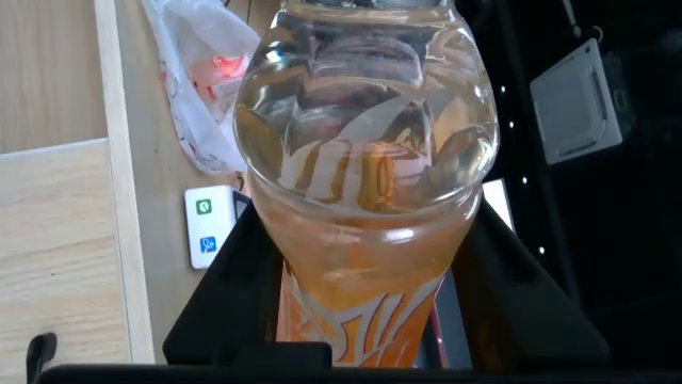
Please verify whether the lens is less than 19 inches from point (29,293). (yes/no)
yes

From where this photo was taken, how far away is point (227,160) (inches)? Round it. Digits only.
20

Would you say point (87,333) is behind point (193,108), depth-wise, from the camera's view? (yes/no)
no

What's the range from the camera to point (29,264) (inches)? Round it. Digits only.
11

